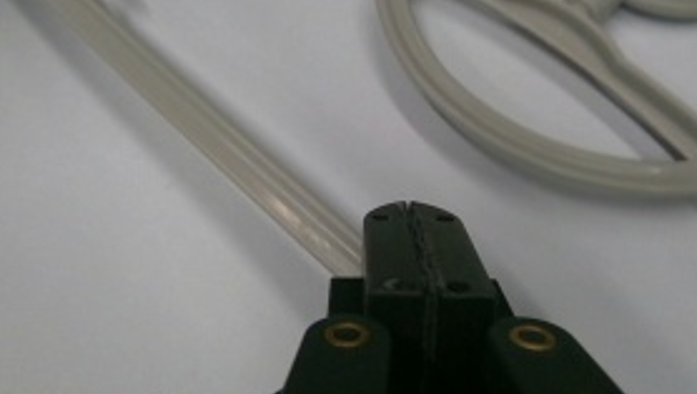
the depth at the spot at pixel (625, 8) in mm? 180 millimeters
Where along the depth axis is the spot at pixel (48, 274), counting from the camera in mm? 152 millimeters
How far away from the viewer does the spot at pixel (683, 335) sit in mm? 135 millimeters
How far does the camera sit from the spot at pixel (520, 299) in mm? 140 millimeters
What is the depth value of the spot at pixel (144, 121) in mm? 169 millimeters
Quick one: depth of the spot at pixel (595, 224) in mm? 148 millimeters
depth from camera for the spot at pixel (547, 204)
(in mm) 152 millimeters
